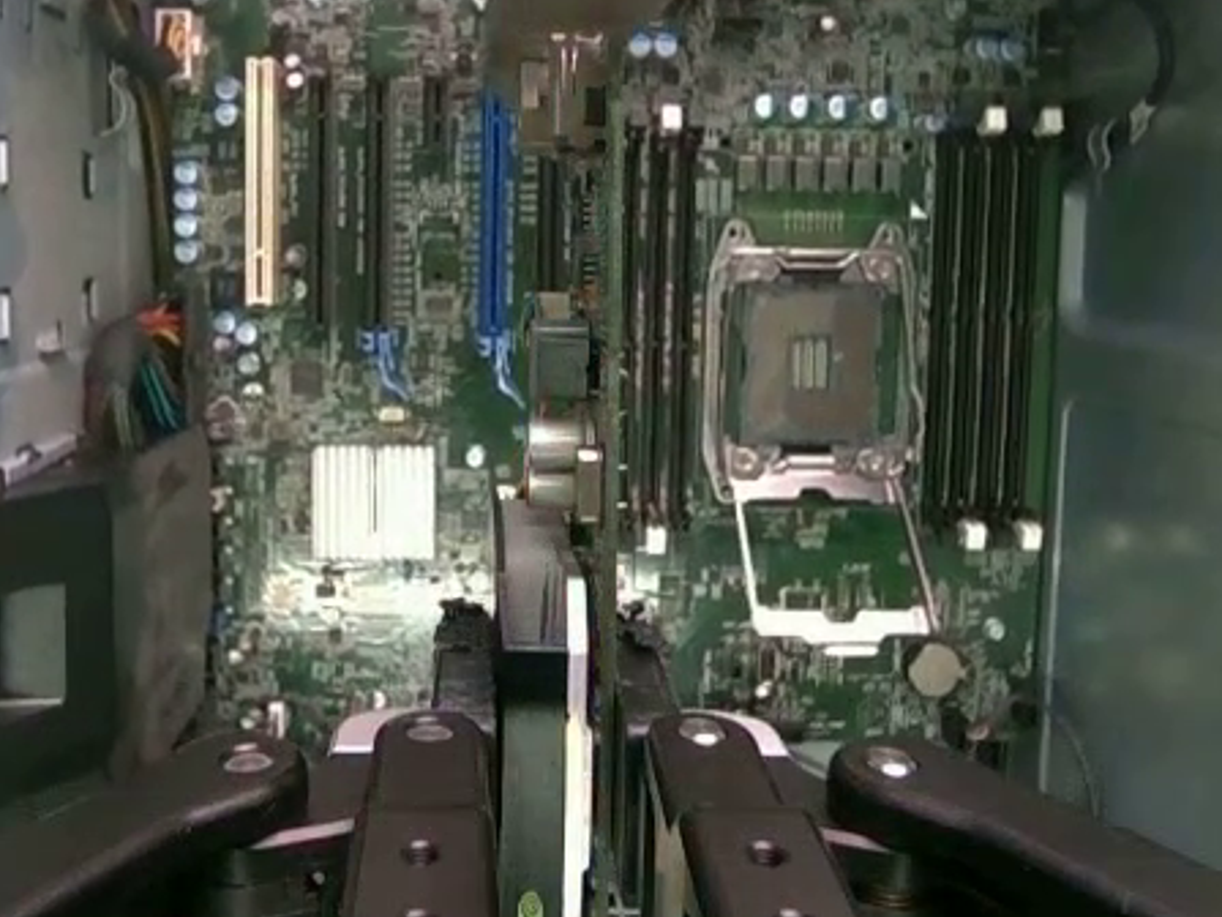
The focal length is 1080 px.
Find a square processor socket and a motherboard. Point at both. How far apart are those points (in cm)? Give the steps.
Square processor socket: at (803, 342), depth ≈ 39.0 cm
Motherboard: at (803, 214), depth ≈ 38.8 cm
Gap across the image ≈ 4.6 cm
Depth gap = 39.0 - 38.8 = 0.2 cm
Total distance = √(gap across the image² + depth gap²) = √(4.6² + 0.2²) = 4.6 cm
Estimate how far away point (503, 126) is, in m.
0.381
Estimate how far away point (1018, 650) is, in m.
0.400
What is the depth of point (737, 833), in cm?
8.6
